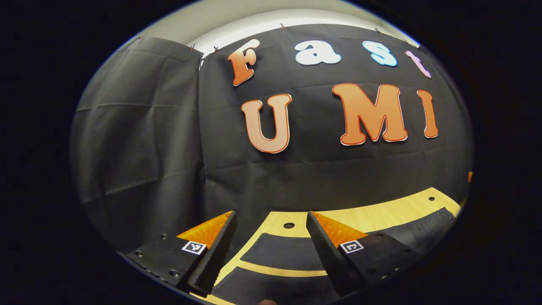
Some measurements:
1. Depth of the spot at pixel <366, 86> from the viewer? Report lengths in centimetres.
45.0 centimetres
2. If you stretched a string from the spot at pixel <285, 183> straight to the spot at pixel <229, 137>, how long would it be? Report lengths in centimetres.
40.6 centimetres
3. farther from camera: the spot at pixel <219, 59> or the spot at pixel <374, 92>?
the spot at pixel <219, 59>
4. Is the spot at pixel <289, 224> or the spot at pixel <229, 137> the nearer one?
the spot at pixel <289, 224>
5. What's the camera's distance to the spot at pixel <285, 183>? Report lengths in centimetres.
68.1 centimetres
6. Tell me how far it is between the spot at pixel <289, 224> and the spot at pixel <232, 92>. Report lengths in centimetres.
86.9 centimetres
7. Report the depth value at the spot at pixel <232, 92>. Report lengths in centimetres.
71.2 centimetres
